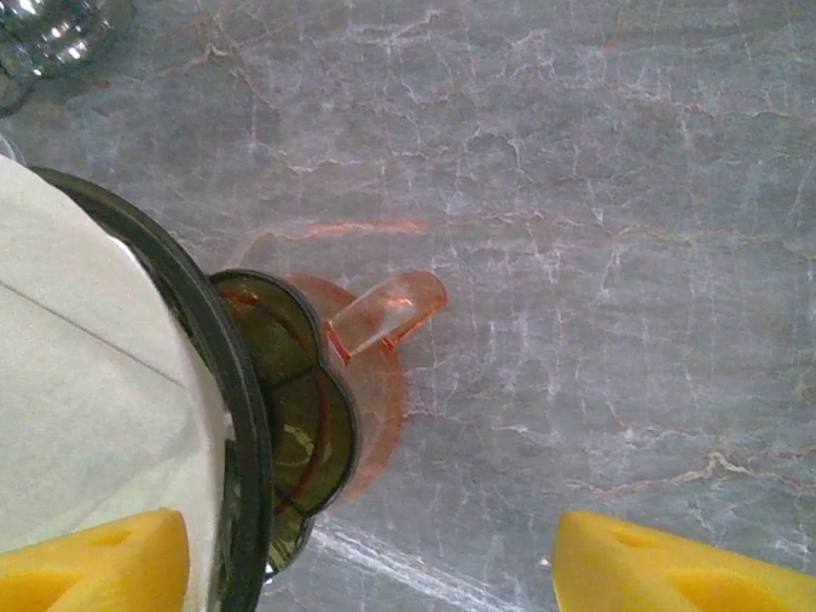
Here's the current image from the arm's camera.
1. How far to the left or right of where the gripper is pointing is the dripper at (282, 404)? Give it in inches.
left by 1 inch
